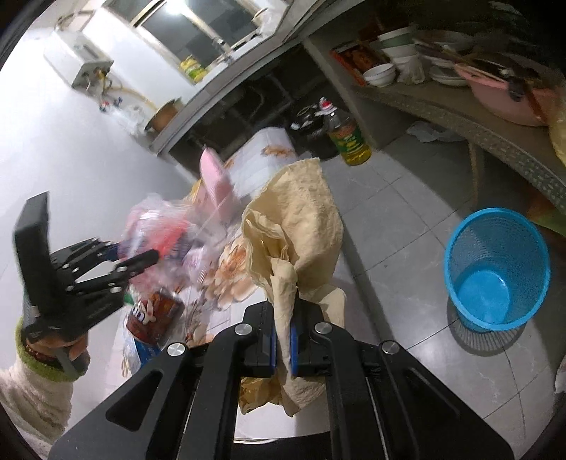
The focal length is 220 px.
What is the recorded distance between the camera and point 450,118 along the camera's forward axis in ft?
1.073

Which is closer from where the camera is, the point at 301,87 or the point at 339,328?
the point at 339,328

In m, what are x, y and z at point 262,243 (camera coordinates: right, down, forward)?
(-0.010, 0.005, 0.113)

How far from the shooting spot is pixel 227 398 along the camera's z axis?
47 millimetres

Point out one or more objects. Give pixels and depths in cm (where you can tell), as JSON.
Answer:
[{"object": "bin", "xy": [495, 269]}, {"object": "paper", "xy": [301, 226], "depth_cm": 11.0}, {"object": "oil bottle", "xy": [347, 136], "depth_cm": 91.2}]

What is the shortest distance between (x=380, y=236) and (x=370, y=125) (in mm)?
557

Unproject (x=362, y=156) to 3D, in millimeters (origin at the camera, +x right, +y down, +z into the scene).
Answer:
(402, -383, 977)

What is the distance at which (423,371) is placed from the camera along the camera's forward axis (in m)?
0.050

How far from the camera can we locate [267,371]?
66mm

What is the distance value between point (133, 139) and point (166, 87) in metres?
0.644

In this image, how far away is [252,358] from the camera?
2.70 inches

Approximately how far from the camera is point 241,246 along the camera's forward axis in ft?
0.911

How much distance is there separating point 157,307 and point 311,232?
0.268 metres

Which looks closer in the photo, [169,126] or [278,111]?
[169,126]

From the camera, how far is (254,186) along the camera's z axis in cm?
38.1

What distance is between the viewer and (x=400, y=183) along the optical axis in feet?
2.531

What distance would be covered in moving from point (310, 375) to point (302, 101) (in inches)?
58.62

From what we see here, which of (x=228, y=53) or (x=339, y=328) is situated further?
(x=228, y=53)
